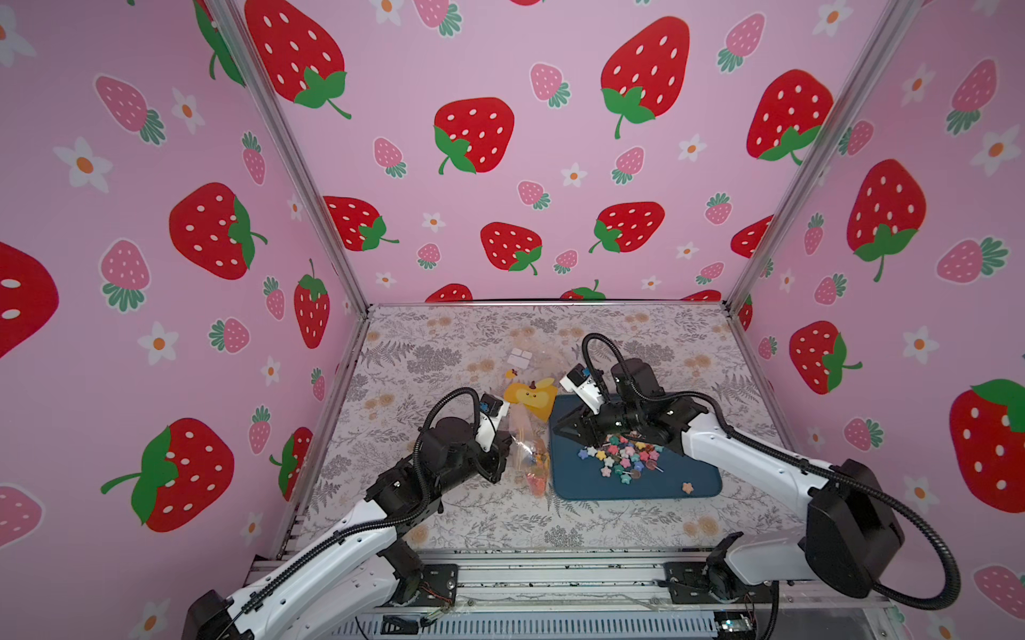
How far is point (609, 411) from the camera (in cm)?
71.0
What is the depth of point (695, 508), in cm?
85.2
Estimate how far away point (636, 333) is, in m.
1.183
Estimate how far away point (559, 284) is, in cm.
123.4
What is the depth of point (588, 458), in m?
0.910
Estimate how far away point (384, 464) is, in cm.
91.4
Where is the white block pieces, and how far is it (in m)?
(518, 357), 1.069 m
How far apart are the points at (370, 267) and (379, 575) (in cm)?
83.4
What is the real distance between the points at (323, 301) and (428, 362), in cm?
32.3
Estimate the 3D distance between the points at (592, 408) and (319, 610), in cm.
50.4
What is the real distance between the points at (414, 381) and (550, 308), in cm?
47.6
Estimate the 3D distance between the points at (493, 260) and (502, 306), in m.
0.157
